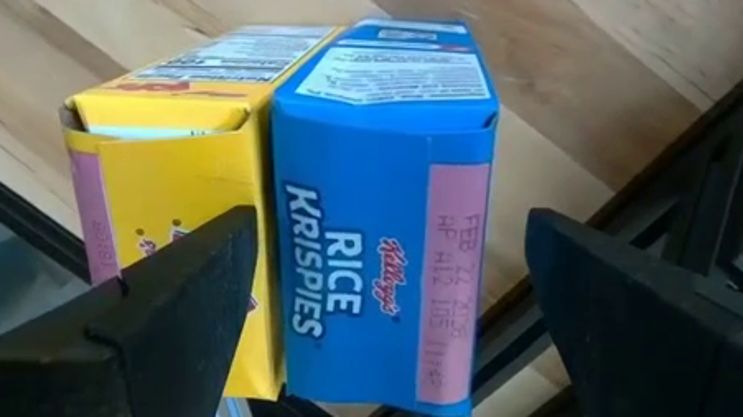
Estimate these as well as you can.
to get to the yellow box near <167, 129>, which way does the gripper go and how far on each axis
Give it in centimeters.
left 4.3, then up 2.2, then forward 0.1
to get to the blue box near <386, 107>, which way does the gripper go and how far on each axis
Give it in centimeters.
left 0.1, then up 2.7, then back 0.2
